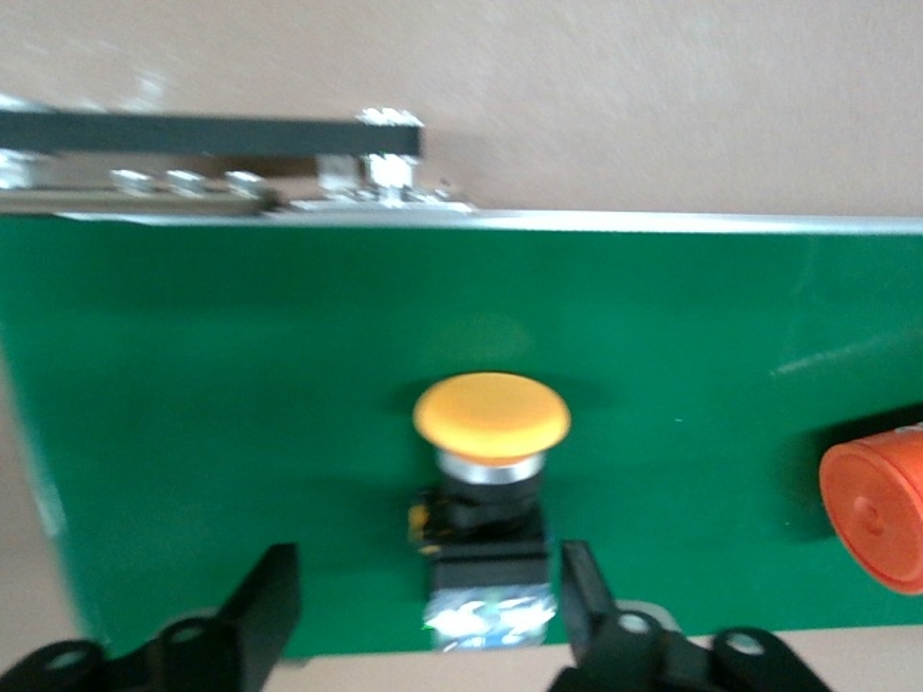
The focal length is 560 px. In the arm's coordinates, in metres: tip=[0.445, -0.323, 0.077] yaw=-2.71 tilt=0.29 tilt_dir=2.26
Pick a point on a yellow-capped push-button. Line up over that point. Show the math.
Yellow-capped push-button: pixel (488, 496)
Going straight down, the gripper lands at: (431, 563)
Error right in the image ≈ 0.017 m
Error up in the image ≈ 0.023 m
Image right, in the arm's axes = (cos(yaw), sin(yaw)) = (cos(-2.71), sin(-2.71)) = (-0.908, -0.418)
Image up, in the arm's axes = (-sin(yaw), cos(yaw)) = (0.418, -0.908)
Move = error right × image right + error up × image up = 0.017 × (-0.908, -0.418) + 0.023 × (0.418, -0.908) = (-0.006, -0.028) m
New position = tip + move = (0.445, -0.323) + (-0.006, -0.028) = (0.439, -0.351) m
Distance to move = √((-0.006)² + (-0.028)²) = 0.029 m
Lined up before the move (within 0.02 m)? 0.029 ≥ 0.02, so no
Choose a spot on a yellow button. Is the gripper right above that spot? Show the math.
Yellow button: pixel (491, 431)
Going straight down, the gripper lands at: (431, 563)
Error right in the image ≈ 0.018 m
Error up in the image ≈ 0.044 m
Image right, in the arm's axes = (cos(yaw), sin(yaw)) = (cos(-2.71), sin(-2.71)) = (-0.908, -0.418)
Image up, in the arm's axes = (-sin(yaw), cos(yaw)) = (0.418, -0.908)
Move = error right × image right + error up × image up = 0.018 × (-0.908, -0.418) + 0.044 × (0.418, -0.908) = (0.002, -0.047) m
New position = tip + move = (0.445, -0.323) + (0.002, -0.047) = (0.447, -0.370) m
Distance to move = √(0.002² + (-0.047)²) = 0.047 m
Lined up (within 0.02 m)? 0.047 ≥ 0.02, so no
